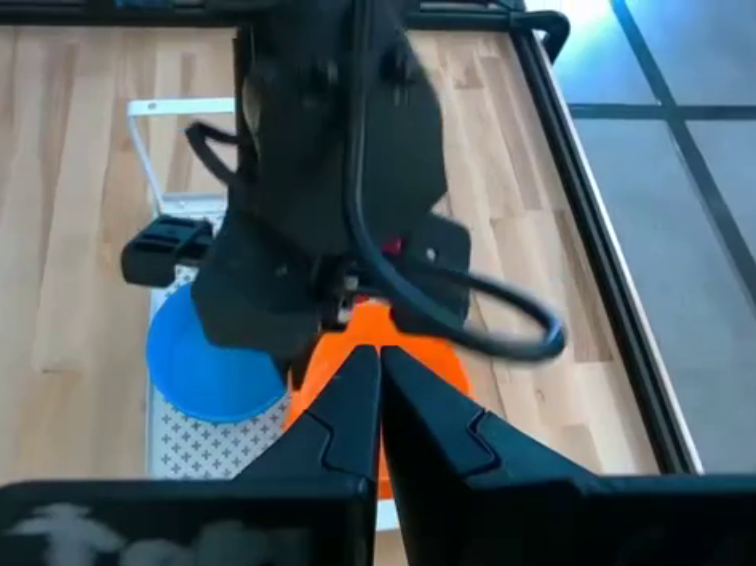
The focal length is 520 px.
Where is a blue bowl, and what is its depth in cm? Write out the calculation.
Position in the image: (221, 384)
Opposite edges: (153, 320), (257, 414)
Apparent size = √((257 − 153)² + (414 − 320)²) = 140 px
Actual size ≈ 11.4 cm
Distance from the camera = focal length × actual size ÷ apparent size = 520 × 11.4 ÷ 140 = 42.3 cm
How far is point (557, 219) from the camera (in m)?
0.560
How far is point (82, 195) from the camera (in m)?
0.512
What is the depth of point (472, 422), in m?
0.071
